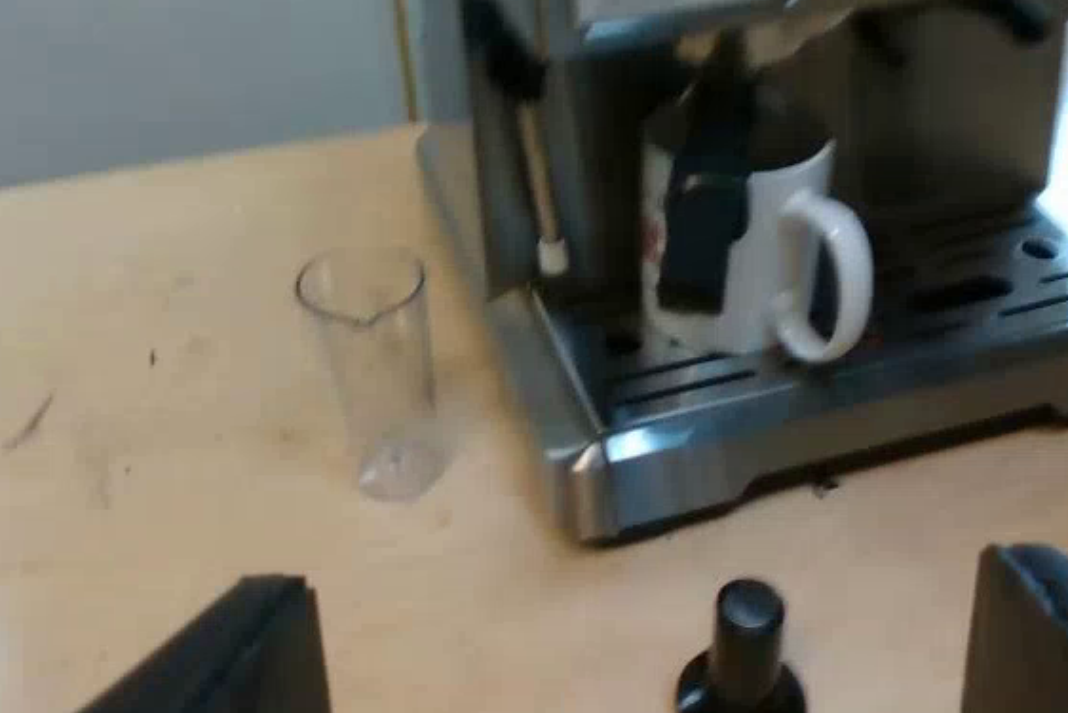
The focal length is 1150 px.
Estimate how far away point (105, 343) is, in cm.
60.6
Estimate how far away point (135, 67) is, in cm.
100.0
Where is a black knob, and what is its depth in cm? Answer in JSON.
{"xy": [740, 700], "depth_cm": 41.8}
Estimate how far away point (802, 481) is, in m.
0.532
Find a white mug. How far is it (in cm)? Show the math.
Pixel: (791, 210)
Edge pixels: (747, 353), (767, 120)
Span in the image = √((767 - 747)² + (353 - 120)²) = 234 px
Real span ≈ 10.1 cm
Depth = focal length × real span / span in the image = 1150 × 10.1 / 234 = 49.6 cm
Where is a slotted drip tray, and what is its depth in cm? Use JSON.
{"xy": [968, 282], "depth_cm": 55.8}
